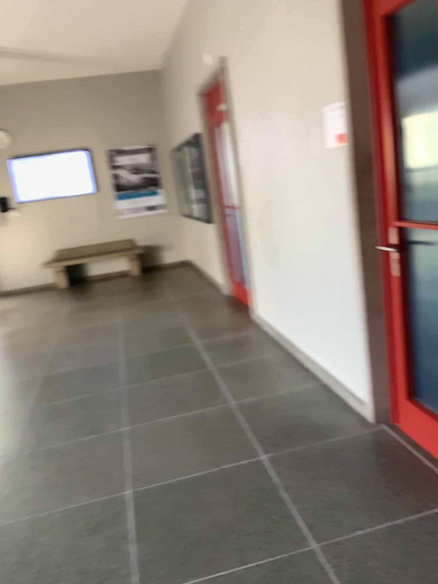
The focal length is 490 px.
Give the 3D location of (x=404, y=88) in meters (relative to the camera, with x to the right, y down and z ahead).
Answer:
(0.82, -0.90, 2.20)

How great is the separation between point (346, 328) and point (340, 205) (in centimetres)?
72

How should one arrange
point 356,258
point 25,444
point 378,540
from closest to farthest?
1. point 378,540
2. point 356,258
3. point 25,444

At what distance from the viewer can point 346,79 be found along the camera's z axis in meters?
2.31

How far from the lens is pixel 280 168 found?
135 inches

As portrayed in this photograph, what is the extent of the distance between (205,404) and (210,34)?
3.40 metres

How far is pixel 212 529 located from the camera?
6.73ft

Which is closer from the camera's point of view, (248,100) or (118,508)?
(118,508)

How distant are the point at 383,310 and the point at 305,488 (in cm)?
96

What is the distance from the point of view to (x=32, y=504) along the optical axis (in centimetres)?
242

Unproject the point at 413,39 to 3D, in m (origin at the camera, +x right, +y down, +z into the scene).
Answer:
(0.88, -1.14, 2.24)

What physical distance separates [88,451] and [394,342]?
1790 mm

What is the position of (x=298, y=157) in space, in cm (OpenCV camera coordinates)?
(49, -83, 308)

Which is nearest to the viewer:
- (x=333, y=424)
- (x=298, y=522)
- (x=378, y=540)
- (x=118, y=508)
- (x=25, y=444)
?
(x=378, y=540)

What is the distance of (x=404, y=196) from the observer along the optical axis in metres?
2.23

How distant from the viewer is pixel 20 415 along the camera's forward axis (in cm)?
345

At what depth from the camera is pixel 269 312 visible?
14.2ft

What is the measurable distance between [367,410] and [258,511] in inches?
37.2

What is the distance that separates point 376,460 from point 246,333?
88.5 inches

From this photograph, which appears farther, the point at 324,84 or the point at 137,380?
the point at 137,380

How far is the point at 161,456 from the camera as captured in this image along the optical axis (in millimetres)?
2650

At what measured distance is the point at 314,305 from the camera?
3.26 meters

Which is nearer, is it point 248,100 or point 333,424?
point 333,424
